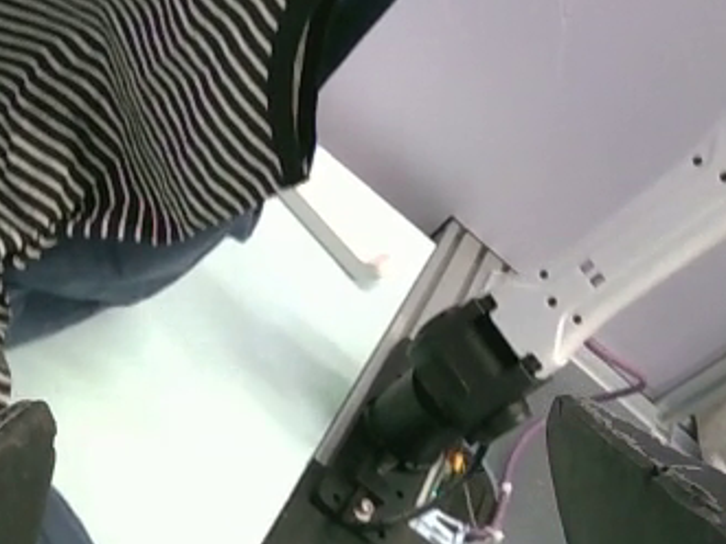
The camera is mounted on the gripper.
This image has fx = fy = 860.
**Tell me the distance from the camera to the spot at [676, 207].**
around 501 mm

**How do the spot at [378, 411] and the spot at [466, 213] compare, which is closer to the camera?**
the spot at [378, 411]

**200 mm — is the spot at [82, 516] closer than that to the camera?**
nope

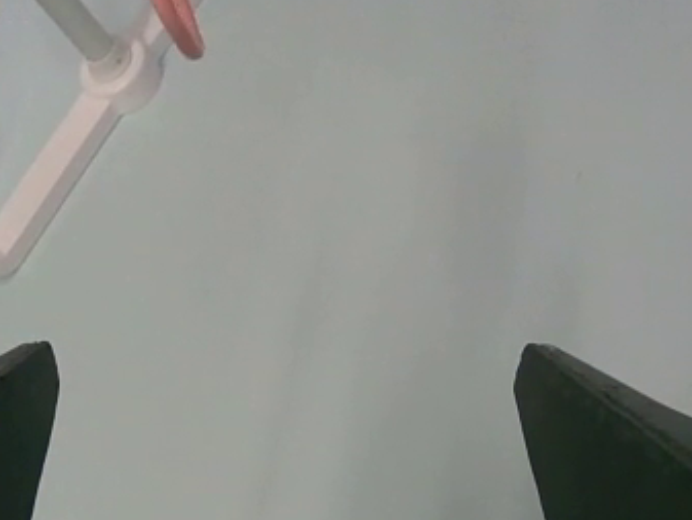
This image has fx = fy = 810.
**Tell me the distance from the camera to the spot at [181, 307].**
around 531 mm

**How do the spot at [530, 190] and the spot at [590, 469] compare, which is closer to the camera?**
the spot at [590, 469]

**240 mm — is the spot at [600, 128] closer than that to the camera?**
nope

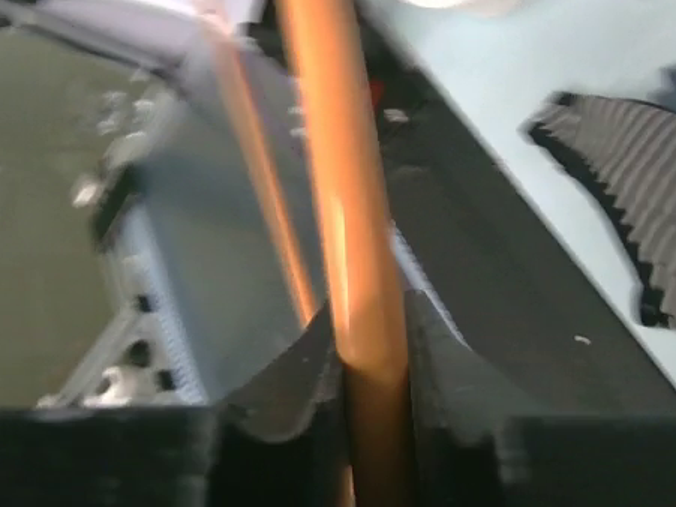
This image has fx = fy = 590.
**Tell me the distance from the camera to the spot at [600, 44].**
around 445 mm

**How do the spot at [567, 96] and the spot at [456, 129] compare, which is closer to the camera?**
the spot at [567, 96]

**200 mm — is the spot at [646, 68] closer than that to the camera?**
nope

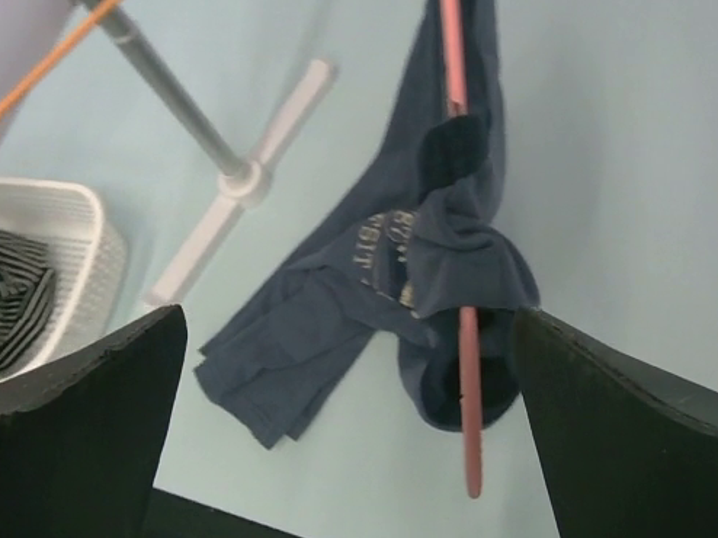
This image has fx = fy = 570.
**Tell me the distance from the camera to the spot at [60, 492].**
around 88 mm

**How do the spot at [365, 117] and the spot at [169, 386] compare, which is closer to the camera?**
the spot at [169, 386]

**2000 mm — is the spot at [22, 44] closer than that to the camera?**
yep

